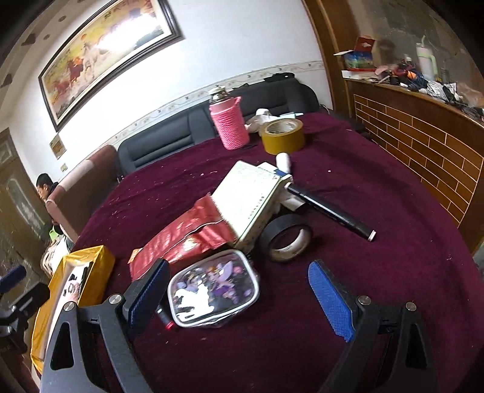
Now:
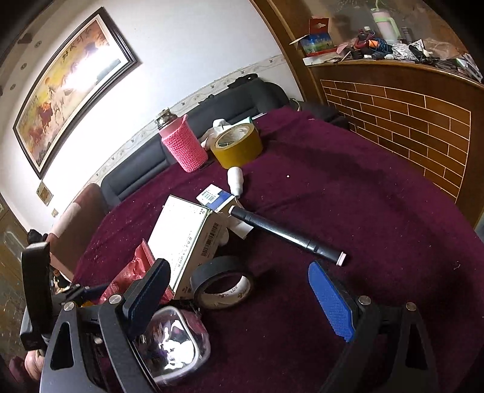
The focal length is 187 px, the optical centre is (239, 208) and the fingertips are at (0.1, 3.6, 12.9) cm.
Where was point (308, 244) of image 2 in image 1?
[349, 221]
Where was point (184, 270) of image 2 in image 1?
[255, 220]
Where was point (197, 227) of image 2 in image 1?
[269, 189]
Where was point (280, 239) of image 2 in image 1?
[327, 214]
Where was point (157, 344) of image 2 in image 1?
[212, 284]
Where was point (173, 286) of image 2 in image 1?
[242, 234]
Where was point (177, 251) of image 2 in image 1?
[247, 205]
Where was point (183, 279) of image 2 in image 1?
[253, 228]
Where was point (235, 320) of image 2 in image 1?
[288, 272]
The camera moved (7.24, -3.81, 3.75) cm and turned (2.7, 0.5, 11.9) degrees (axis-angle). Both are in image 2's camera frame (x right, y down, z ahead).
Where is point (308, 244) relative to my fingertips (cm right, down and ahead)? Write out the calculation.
In image 1: (349, 221)
Lens distortion: too large to triangulate
Depth by eye ≈ 16.8 cm
Right of the camera ≈ 6.6 cm
Down from the camera ≈ 3.4 cm
From the fingertips = (right, down, depth) − fingertips = (6.6, 3.4, 16.8) − (0.1, 3.6, 12.9) = (6.5, -0.2, 3.9) cm
Would closing now pinch that exact spot? no
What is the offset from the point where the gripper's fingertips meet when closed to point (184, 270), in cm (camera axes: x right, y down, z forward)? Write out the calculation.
In image 1: (255, 220)
Lens distortion: small
Corrected for the turn = (255, 220) rotated by (-2.7, -0.5, -11.9) degrees = (256, 225)
Disparity in x = 256 − 184 = 72 px
Pixels from centre = 256 − 239 = 17 px
Depth = (focal length × move right − pixels from centre × move ahead) ÷ disparity = (187 × 7.24 − 17 × 3.75) ÷ 72 = (1353.88 − 63.75) ÷ 72 = 1290.13 ÷ 72 = 17.9 cm
Right of the camera ≈ -5.7 cm
Down from the camera ≈ 6.4 cm
From the fingertips = (right, down, depth) − fingertips = (-5.7, 6.4, 17.9) − (0.1, 3.6, 12.9) = (-5.8, 2.8, 5.0) cm
Would closing now pinch that exact spot? no
